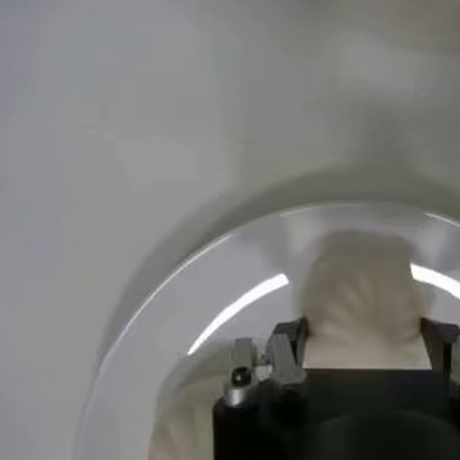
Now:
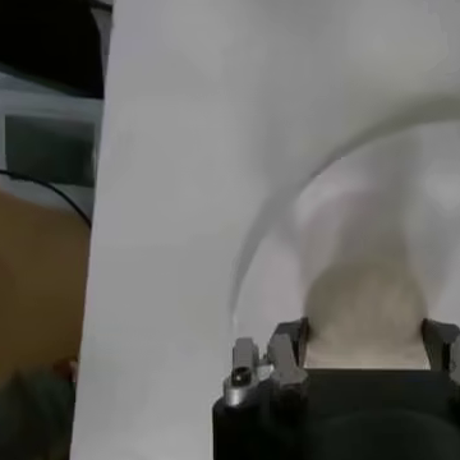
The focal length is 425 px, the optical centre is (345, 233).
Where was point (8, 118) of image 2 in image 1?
out of view
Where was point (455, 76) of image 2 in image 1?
[335, 142]
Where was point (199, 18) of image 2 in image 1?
[39, 83]
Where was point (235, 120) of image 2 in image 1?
[86, 199]
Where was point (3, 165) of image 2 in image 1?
out of view
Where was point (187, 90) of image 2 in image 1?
[27, 165]
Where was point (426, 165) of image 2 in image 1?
[300, 246]
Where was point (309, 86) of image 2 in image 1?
[171, 158]
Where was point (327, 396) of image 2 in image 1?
on the gripper
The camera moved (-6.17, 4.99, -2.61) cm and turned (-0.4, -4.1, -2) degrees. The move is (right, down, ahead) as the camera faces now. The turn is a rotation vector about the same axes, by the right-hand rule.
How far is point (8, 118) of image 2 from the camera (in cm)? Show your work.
Same point in image 1: out of view, so can't triangulate
Depth ≈ 81.7 cm
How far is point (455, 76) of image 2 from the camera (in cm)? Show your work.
Same point in image 1: (335, 142)
Lens distortion: small
With the camera's turn undone = (335, 142) rotated by (0.4, 4.1, 2) degrees = (369, 139)
Shift in x = 369 - 455 = -86 px
Pixels from centre = 369 - 345 = 24 px
Depth = (focal length · move right - pixels from centre · move ahead) / shift = (425 · (-6.17) - 24 · (-2.61)) / (-86) = (-2622.25 - (-62.64)) / (-86) = -2559.61 / (-86) = 29.8 cm
